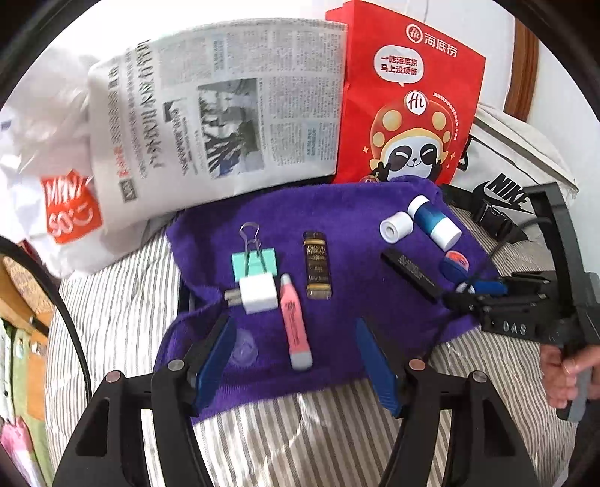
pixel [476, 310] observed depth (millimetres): 155
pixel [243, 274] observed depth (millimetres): 215
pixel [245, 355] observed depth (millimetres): 173
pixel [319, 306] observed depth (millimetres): 204
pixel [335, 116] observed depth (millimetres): 224
